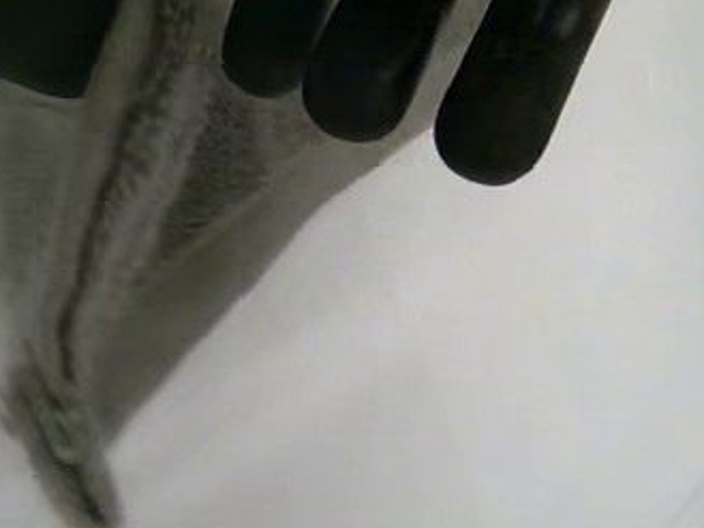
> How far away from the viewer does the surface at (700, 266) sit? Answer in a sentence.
From the viewpoint of this photo, the surface at (700, 266) is 0.380 meters away.
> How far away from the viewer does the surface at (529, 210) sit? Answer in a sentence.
From the viewpoint of this photo, the surface at (529, 210) is 0.307 meters away.
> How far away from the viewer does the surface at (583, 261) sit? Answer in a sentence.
From the viewpoint of this photo, the surface at (583, 261) is 0.325 meters away.
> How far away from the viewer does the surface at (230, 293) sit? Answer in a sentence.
From the viewpoint of this photo, the surface at (230, 293) is 0.216 meters away.
